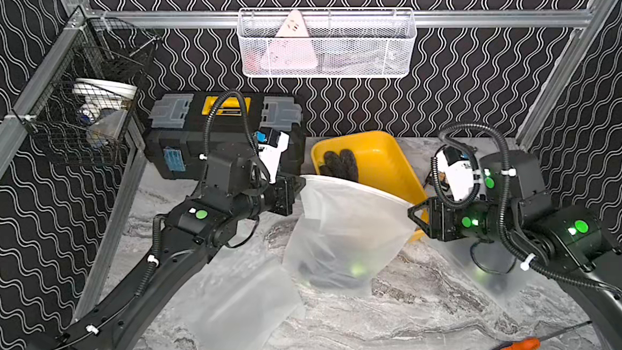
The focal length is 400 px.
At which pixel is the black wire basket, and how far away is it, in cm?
(86, 103), 88.2 cm
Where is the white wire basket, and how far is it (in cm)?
(278, 42), 91.7 cm
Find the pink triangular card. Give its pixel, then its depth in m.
(291, 48), 0.880 m
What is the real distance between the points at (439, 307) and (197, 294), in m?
0.551
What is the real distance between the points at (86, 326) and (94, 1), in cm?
80.4
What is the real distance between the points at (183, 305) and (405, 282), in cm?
51.2
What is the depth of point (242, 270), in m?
0.961
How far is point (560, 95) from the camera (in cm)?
109.5
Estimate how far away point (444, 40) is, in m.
1.021
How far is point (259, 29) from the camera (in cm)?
94.8
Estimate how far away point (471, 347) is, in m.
0.848
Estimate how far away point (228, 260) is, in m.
0.973
